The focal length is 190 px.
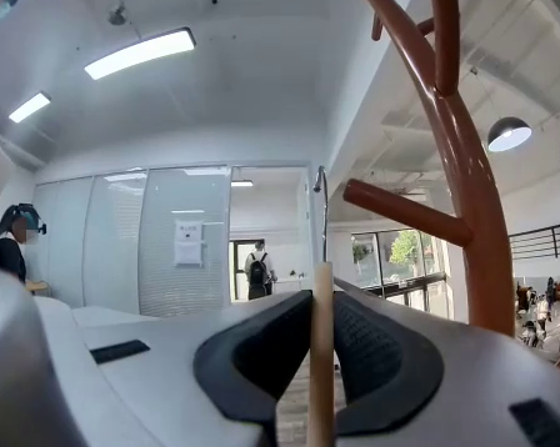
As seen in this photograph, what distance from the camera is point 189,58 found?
1.866 meters

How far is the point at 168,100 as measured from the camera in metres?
2.421

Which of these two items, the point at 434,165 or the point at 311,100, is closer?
the point at 311,100

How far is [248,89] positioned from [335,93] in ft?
4.867

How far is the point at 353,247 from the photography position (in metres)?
5.591

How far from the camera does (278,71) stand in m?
2.106

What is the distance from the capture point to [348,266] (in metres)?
5.258

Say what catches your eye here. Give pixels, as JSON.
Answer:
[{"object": "metal hook", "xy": [319, 181]}, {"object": "pale wooden bar", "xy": [319, 381]}]

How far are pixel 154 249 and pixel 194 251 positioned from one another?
1.753 feet

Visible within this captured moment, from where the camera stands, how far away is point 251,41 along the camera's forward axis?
5.546 ft

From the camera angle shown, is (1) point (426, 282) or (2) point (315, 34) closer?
(2) point (315, 34)

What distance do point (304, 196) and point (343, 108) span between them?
4.103ft

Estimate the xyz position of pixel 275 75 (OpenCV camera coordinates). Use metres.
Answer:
(-0.152, -2.019, 2.172)

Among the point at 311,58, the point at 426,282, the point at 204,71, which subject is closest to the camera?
the point at 311,58

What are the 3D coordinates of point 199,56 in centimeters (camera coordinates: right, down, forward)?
(-115.7, -205.0, 186.6)

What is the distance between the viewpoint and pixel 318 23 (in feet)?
4.489

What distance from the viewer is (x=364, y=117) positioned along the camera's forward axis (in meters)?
1.046

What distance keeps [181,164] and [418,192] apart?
5130 mm
